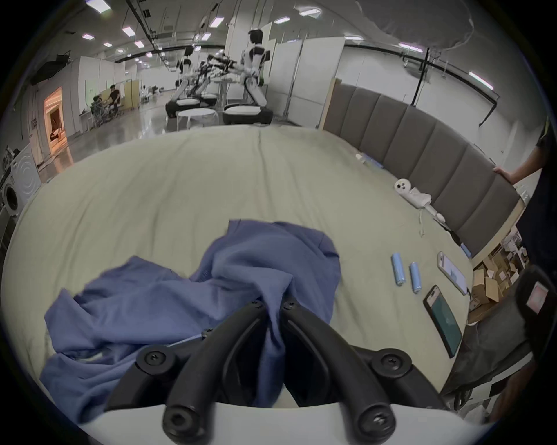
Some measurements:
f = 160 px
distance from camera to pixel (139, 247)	8 in
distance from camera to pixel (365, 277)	9 in
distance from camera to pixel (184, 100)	93 in
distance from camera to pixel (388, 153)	25 in
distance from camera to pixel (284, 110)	113 in
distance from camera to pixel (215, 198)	12 in
